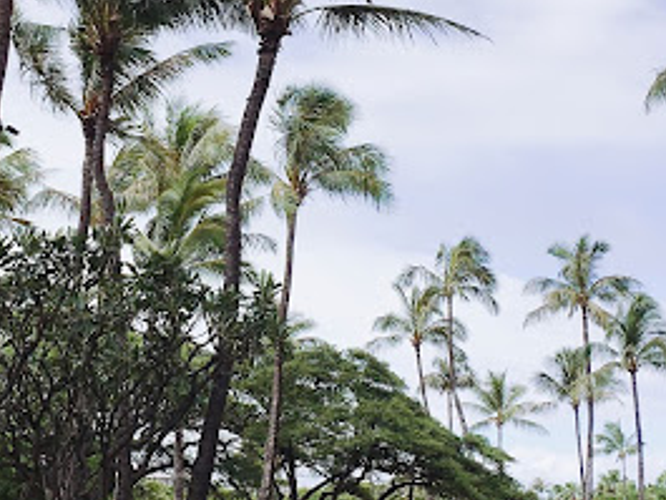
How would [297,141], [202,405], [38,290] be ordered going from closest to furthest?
[38,290], [202,405], [297,141]

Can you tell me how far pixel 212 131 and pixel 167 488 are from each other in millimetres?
26727

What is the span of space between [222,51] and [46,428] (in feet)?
24.7

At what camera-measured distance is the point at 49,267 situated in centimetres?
1856

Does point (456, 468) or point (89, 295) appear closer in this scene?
point (89, 295)

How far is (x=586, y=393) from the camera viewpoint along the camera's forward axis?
62268 mm

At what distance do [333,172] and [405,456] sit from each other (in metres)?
8.73

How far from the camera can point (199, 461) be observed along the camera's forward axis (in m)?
19.4

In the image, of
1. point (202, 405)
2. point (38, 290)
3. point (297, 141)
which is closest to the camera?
point (38, 290)

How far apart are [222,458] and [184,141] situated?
12.0 m

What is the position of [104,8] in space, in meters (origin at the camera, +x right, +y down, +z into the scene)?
(-3.59, -3.78, 21.68)

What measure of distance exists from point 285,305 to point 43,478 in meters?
13.4

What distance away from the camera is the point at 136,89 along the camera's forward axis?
2479 centimetres

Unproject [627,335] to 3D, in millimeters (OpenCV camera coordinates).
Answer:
(13127, 3770, 65028)

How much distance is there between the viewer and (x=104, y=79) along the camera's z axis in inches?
866

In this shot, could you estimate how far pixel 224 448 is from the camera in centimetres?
4294

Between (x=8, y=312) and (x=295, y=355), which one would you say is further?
(x=295, y=355)

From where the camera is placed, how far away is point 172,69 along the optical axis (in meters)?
25.1

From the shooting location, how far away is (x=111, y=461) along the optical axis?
19925 mm

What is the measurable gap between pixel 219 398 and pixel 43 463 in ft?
10.6

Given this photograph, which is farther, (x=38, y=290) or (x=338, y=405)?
(x=338, y=405)

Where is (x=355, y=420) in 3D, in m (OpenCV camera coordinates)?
(0.62, 4.97, 41.84)

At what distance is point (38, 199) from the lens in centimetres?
4021
